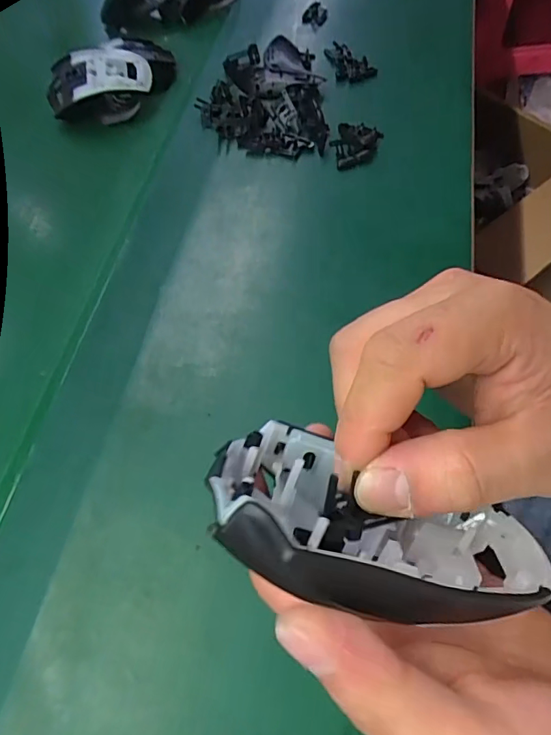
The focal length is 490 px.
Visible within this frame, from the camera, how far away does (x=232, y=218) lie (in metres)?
0.44

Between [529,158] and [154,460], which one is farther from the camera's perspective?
[529,158]

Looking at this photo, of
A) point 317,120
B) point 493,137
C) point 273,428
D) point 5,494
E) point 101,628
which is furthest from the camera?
point 493,137

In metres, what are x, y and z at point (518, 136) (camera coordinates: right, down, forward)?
(0.590, -0.561, 1.195)

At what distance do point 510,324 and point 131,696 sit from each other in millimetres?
274

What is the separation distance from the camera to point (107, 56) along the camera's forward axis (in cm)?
49.3

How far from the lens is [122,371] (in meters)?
0.37

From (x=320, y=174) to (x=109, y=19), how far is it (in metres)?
0.37

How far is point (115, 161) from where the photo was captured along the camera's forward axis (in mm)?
532

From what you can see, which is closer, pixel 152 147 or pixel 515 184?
pixel 152 147

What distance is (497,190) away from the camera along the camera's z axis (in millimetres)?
1185

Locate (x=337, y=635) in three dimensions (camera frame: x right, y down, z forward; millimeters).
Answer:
(16, 70, 128)

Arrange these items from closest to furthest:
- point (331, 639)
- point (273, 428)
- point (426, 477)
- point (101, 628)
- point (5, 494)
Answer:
1. point (331, 639)
2. point (426, 477)
3. point (273, 428)
4. point (101, 628)
5. point (5, 494)

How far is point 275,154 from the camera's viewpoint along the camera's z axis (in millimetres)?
477

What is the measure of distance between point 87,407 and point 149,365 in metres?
0.05

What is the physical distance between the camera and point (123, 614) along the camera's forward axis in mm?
292

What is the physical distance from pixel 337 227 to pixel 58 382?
0.867 ft

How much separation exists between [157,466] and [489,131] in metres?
1.20

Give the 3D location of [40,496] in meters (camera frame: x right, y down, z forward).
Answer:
(-0.158, 0.086, 0.330)

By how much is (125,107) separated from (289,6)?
0.25 meters

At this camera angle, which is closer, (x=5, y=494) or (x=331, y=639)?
(x=331, y=639)

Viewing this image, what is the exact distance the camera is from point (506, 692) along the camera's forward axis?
142 millimetres

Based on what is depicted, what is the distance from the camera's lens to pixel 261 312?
0.39 meters
